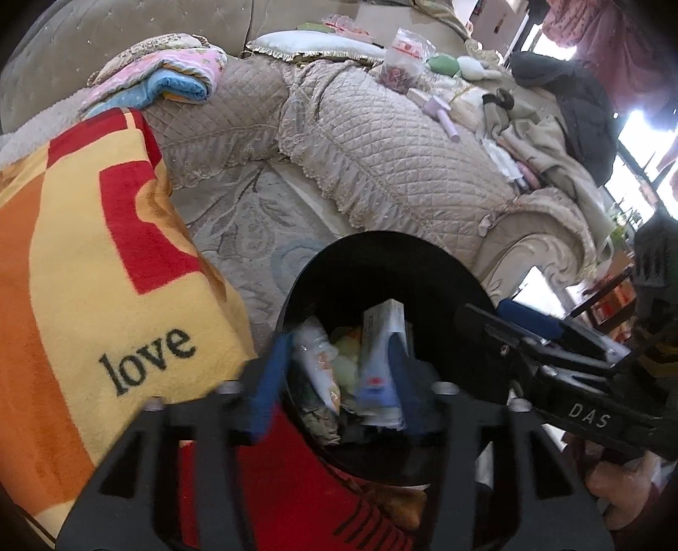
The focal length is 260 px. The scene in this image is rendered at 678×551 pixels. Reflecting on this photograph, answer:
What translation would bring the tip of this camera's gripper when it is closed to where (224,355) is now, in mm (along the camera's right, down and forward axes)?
(-57, 6, -8)

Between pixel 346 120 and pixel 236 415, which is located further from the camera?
pixel 346 120

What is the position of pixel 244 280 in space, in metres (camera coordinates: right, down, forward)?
(-0.251, 0.011, 0.693)

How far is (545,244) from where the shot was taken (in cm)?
40.0

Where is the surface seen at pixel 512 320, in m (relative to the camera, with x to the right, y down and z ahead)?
(0.140, 0.034, 0.170)

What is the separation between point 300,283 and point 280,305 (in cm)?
52.4

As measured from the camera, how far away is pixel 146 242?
0.138 metres

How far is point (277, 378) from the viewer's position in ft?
0.311

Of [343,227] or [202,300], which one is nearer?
[202,300]

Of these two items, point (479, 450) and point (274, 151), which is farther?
point (274, 151)

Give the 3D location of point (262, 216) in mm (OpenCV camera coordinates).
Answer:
(-242, -199, 831)

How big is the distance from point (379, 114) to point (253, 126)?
0.480 m

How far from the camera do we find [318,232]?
0.852m

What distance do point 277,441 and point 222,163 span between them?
3.310ft

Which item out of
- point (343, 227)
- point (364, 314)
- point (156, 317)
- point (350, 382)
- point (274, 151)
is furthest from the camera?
point (274, 151)

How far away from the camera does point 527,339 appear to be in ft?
0.309

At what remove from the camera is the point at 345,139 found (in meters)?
0.710

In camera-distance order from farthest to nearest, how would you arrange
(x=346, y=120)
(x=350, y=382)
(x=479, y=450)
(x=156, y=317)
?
(x=346, y=120) → (x=350, y=382) → (x=156, y=317) → (x=479, y=450)

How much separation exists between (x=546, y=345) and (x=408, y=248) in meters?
0.157

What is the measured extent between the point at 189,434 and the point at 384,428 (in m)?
0.238

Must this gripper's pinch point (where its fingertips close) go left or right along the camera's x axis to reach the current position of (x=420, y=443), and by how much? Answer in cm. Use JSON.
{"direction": "right", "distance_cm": 2.6}

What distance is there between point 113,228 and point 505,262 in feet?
2.126

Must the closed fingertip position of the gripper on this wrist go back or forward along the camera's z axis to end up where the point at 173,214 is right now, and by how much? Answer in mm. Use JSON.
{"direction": "forward", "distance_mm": 41}

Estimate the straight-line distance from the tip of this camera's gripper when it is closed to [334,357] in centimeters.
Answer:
14.2

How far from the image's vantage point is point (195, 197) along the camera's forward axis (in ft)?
2.617

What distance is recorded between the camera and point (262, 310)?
66.1cm

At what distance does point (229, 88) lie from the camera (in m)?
0.649
